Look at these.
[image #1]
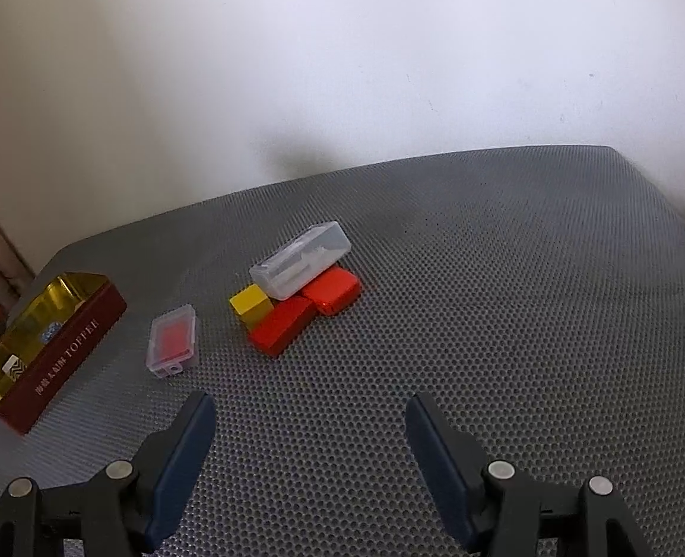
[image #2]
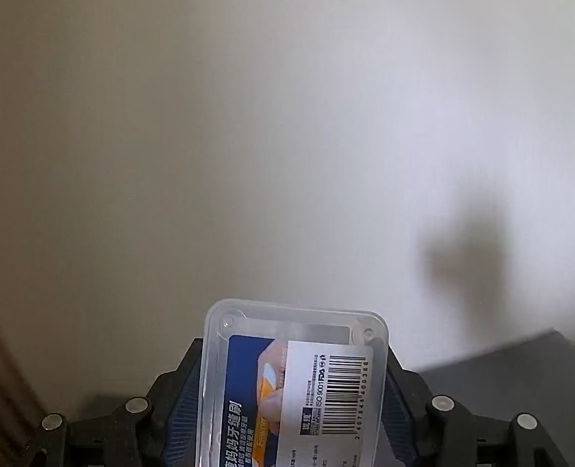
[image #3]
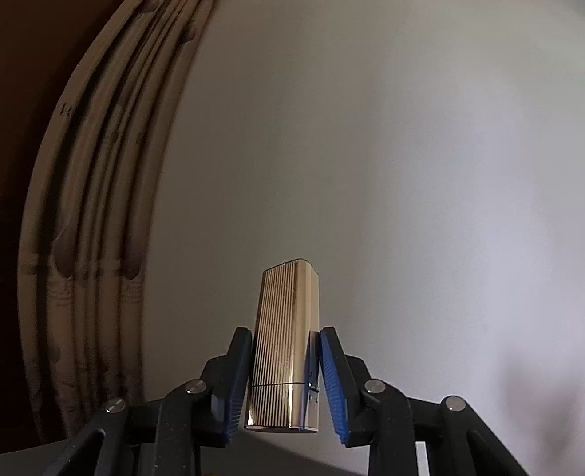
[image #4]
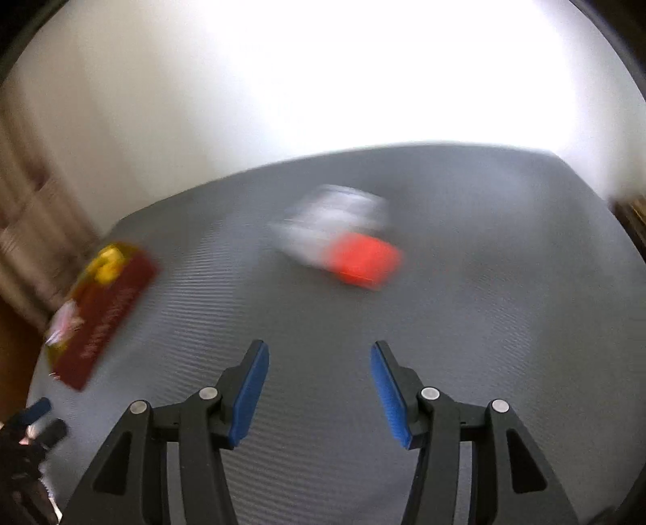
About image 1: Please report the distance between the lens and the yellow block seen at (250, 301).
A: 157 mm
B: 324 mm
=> B
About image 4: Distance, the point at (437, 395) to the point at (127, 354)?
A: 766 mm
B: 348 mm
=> B
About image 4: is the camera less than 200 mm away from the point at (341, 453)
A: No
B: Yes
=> B
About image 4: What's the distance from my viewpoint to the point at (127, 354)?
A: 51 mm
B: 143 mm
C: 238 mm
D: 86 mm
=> C
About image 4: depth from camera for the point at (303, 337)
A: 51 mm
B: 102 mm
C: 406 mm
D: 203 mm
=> D
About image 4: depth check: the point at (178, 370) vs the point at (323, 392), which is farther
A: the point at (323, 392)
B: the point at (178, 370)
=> B
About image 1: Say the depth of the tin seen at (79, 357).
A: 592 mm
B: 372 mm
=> B
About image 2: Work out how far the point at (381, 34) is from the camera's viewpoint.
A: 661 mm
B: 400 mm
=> B
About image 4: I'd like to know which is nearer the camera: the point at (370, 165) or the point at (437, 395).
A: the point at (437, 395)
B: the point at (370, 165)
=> A
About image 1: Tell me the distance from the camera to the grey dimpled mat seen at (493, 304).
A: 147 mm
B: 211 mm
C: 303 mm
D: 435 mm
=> C
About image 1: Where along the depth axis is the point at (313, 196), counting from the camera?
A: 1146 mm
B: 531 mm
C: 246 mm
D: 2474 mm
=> B
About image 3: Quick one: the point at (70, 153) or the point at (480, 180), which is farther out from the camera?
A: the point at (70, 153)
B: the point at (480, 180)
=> A
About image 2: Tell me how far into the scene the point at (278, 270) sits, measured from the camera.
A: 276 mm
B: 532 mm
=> B
